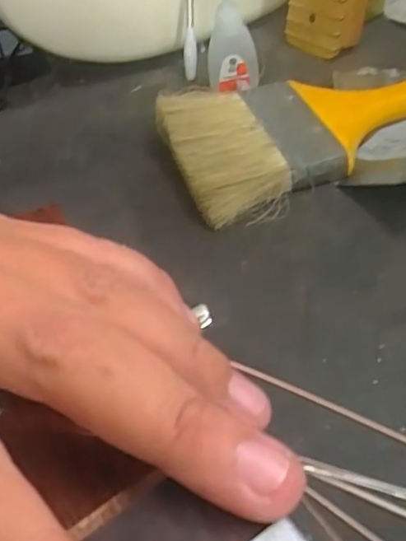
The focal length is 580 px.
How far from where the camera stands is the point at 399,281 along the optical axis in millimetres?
282

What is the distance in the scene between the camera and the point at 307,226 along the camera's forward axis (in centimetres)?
31.2

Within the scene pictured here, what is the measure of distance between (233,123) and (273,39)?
0.548 ft

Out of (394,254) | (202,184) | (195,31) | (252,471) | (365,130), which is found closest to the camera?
(252,471)

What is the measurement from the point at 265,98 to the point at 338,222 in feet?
0.363

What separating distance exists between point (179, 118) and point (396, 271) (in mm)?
167

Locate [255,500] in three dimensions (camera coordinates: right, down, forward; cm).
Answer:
(0.9, 4.0, 10.0)

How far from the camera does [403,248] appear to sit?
0.970 ft

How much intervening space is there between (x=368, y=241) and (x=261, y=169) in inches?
2.79

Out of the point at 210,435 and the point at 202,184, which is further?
the point at 202,184

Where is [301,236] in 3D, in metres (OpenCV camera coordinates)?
(0.052, -0.018, 0.307)

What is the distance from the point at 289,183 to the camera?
1.063 ft

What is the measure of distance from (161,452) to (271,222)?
223 millimetres

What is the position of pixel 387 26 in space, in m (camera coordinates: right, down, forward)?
(0.147, -0.194, 0.464)

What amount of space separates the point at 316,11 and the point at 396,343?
0.287m

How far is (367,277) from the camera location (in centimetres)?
28.5

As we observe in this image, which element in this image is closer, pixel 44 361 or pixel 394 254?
pixel 44 361

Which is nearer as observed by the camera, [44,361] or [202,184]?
[44,361]

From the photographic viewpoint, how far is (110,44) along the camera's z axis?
47.7cm

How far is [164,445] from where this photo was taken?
0.103 meters

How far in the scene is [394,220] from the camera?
1.016 feet

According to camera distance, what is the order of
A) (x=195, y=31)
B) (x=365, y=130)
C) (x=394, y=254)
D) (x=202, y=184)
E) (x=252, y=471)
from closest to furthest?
(x=252, y=471) → (x=394, y=254) → (x=202, y=184) → (x=365, y=130) → (x=195, y=31)

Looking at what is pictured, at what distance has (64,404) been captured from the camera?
10.6 cm
